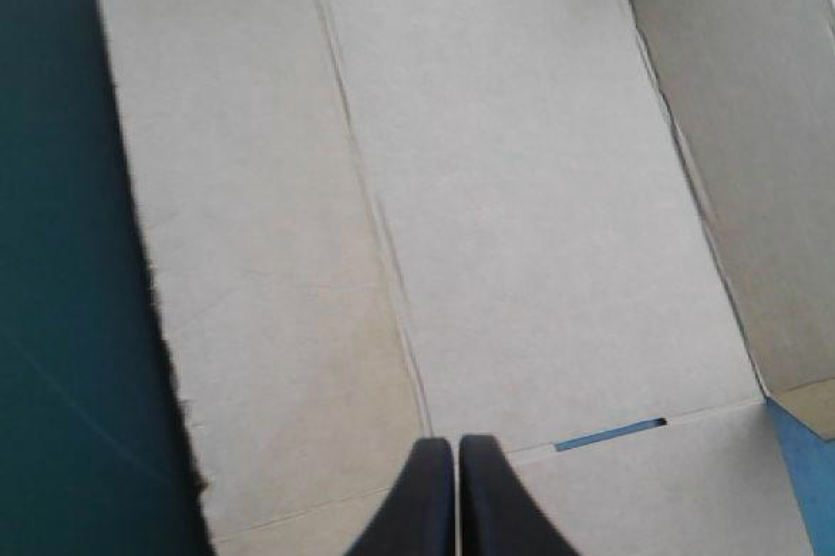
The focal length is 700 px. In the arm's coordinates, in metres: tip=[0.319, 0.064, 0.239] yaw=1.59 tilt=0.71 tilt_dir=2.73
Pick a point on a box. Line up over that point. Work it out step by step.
Box: pixel (541, 252)
Going straight down, the gripper lands at: (310, 497)
Gap right in the picture ~ 0.105 m
Gap up in the picture ~ 0.108 m
Picture right, in the arm's axes = (cos(yaw), sin(yaw)) = (cos(1.59), sin(1.59)) = (-0.019, 1.000)
Picture up, in the arm's axes = (-sin(yaw), cos(yaw)) = (-1.000, -0.019)
Move = gap right * picture right + gap up * picture up = 0.105 * (-0.019, 1.000) + 0.108 * (-1.000, -0.019) = (-0.110, 0.103) m
Target = tip + move = (0.319, 0.064) + (-0.110, 0.103) = (0.209, 0.167) m
Distance to move = sqrt((-0.110)**2 + 0.103**2) = 0.151 m
Lined up already (within 0.02 m)? 0.151 >= 0.02, so no
